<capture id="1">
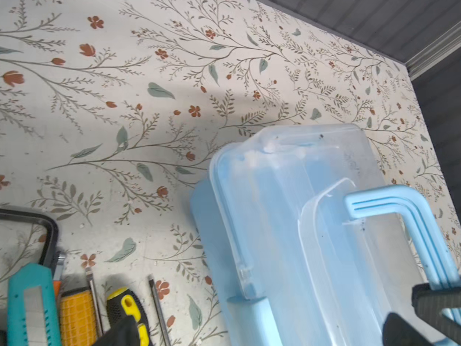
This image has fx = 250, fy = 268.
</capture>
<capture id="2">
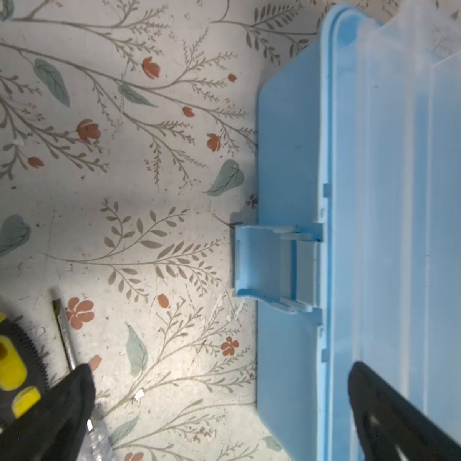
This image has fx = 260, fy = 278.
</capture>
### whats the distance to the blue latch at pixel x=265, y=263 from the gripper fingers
The fingertips are 8.3 cm from the blue latch at pixel x=265, y=263.

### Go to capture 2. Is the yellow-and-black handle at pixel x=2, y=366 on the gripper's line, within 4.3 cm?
no

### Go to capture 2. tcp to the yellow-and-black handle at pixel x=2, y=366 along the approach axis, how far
Still 1.4 cm.

